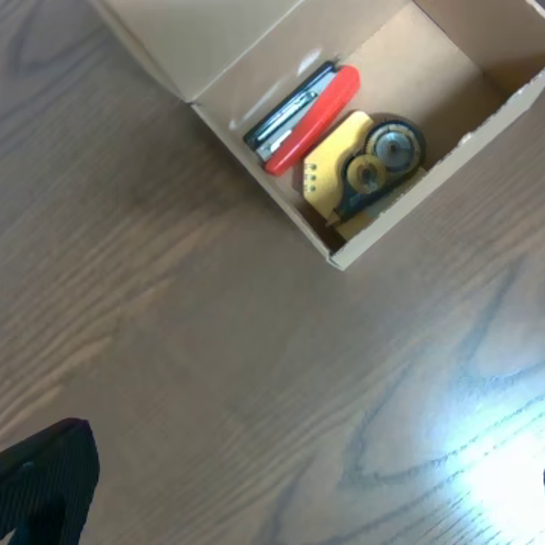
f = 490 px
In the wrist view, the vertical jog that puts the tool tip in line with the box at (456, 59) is 54 mm up.
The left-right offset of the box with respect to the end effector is 110 mm to the right.
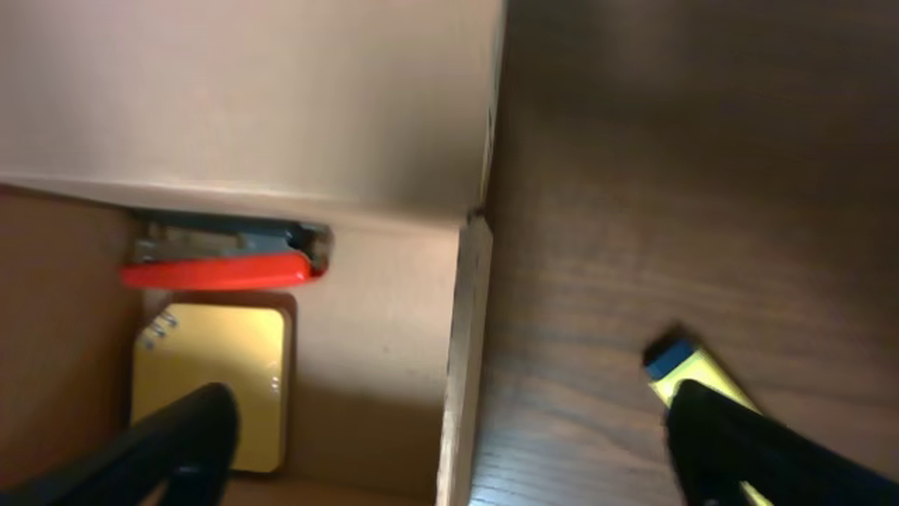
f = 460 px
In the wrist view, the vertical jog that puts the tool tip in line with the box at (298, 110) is 52 mm up.
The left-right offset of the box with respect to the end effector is 47 mm to the left.
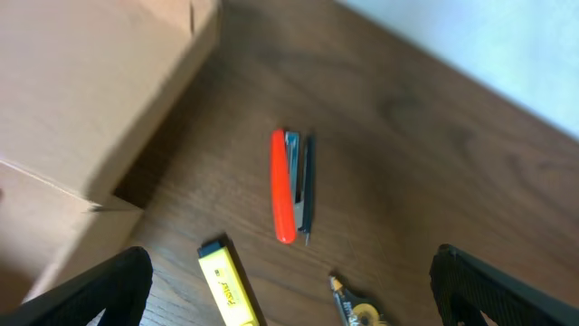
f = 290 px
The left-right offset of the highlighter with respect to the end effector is 59 mm to the left.
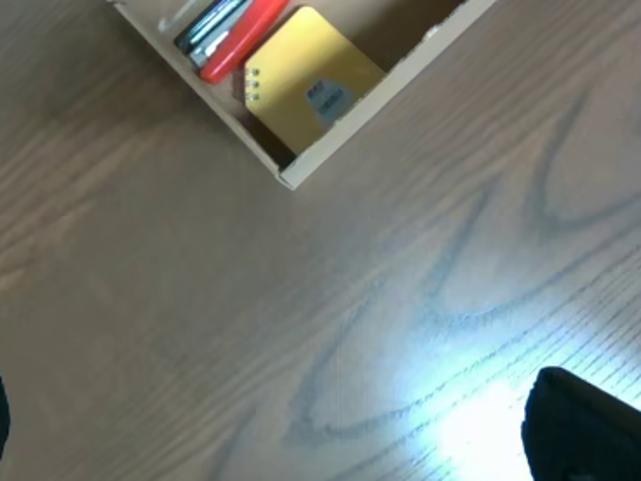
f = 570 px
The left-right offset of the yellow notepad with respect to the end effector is 35 mm to the right.
